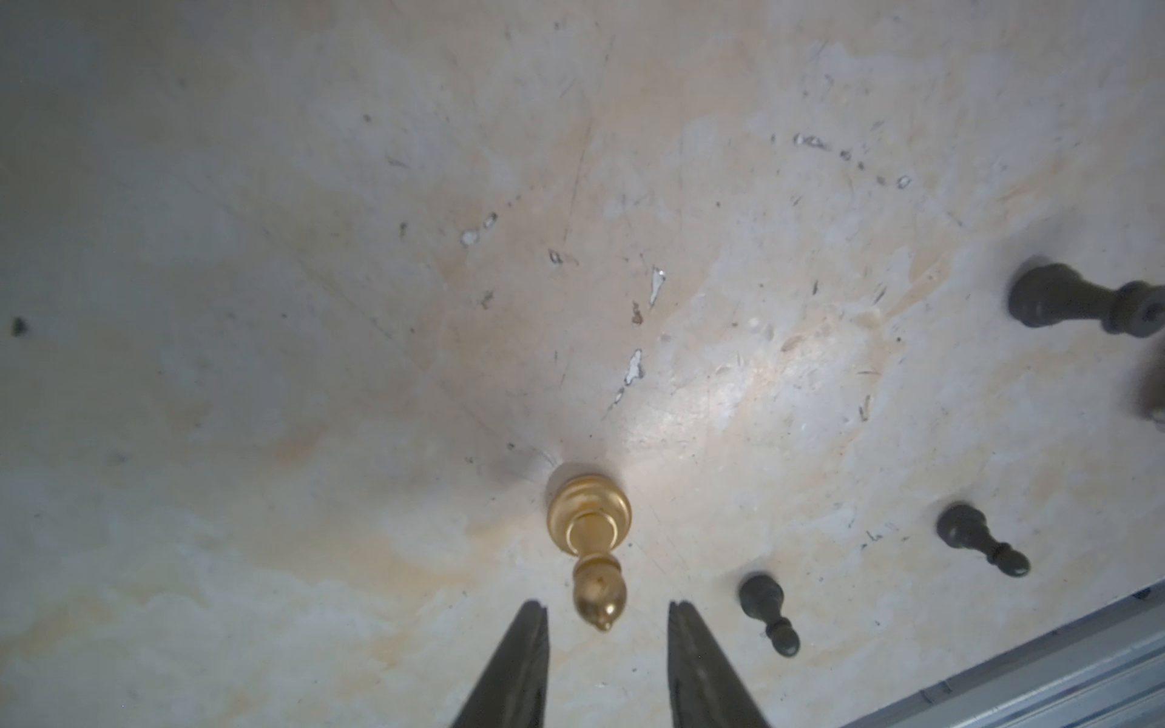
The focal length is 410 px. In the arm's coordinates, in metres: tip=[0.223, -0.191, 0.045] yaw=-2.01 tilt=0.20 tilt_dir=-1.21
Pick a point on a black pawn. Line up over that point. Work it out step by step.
Black pawn: at (762, 595)
Going straight down, the gripper lands at: (588, 577)
Error right in the picture ≈ 0.061 m
Error up in the picture ≈ -0.031 m
Picture right, in the arm's axes = (cos(yaw), sin(yaw)) = (cos(-2.01), sin(-2.01)) = (-0.425, -0.905)
Picture up, in the arm's axes = (-sin(yaw), cos(yaw)) = (0.905, -0.425)
Move = error right · picture right + error up · picture up = 0.061 · (-0.425, -0.905) + (-0.031) · (0.905, -0.425) = (-0.054, -0.042) m
Goal = tip + move = (0.223, -0.191) + (-0.054, -0.042) = (0.169, -0.233) m
Distance to move = √((-0.054)² + (-0.042)²) = 0.068 m
Lined up already (within 0.02 m)? 0.068 ≥ 0.02, so no
